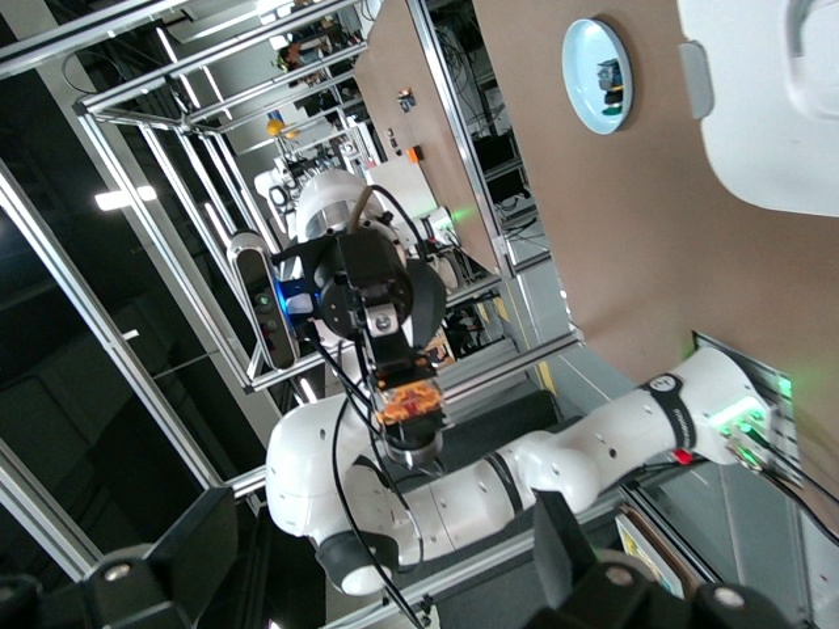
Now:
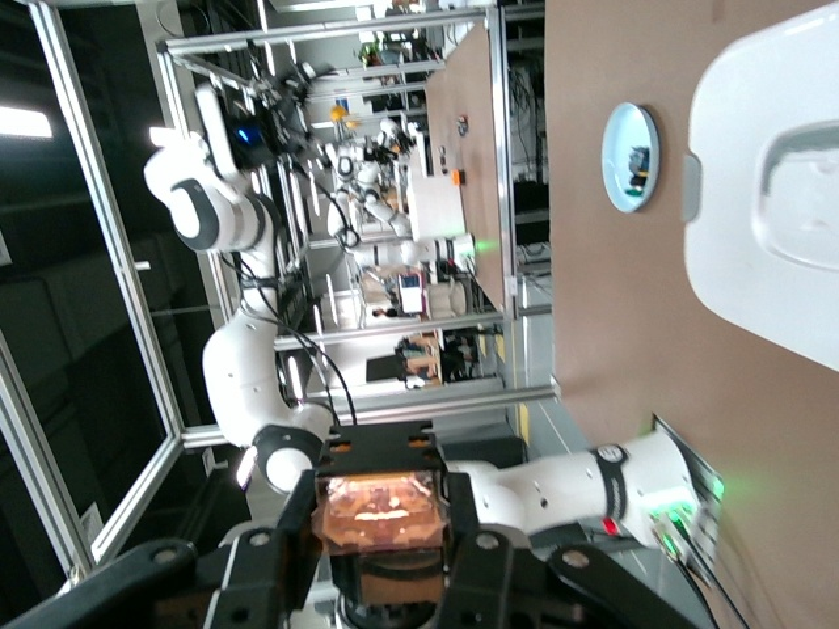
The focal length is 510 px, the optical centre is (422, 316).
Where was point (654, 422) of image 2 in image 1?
[695, 339]
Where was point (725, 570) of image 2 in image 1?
[814, 466]
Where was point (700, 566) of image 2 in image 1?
[786, 469]
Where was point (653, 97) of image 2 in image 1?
[606, 5]
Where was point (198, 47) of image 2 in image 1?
[116, 98]
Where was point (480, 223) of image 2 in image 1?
[450, 193]
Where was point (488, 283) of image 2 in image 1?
[475, 250]
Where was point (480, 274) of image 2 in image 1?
[465, 243]
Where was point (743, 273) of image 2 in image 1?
[788, 151]
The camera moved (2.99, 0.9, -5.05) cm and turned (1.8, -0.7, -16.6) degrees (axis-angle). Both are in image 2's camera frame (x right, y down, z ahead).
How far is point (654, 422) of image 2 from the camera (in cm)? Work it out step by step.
In image 1: (695, 339)
Lens distortion: small
Without the rotation = (695, 339) rotated by (-1.8, 0.7, 16.6) degrees = (684, 434)
Shift in x = 684 - 654 = 30 px
Pixels from centre = 684 - 422 = 262 px
Depth = (focal length · move right - pixels from centre · move ahead) / shift = (510 · 2.99 - 262 · (-5.05)) / 30 = (1524.9 - (-1323.1)) / 30 = 2848 / 30 = 94.9 cm
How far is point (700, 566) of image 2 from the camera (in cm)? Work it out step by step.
In image 1: (786, 469)
Lens distortion: small
Without the rotation = (786, 469) rotated by (-1.8, 0.7, 16.6) degrees = (738, 589)
Shift in x = 738 - 700 = 38 px
Pixels from centre = 738 - 422 = 316 px
Depth = (focal length · move right - pixels from centre · move ahead) / shift = (510 · 2.99 - 316 · (-5.05)) / 38 = (1524.9 - (-1595.8)) / 38 = 3120.7 / 38 = 82.1 cm
